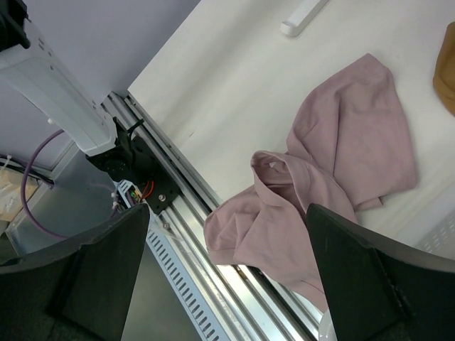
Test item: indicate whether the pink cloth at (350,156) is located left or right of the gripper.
right
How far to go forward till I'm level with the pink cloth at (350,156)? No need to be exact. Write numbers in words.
twenty centimetres
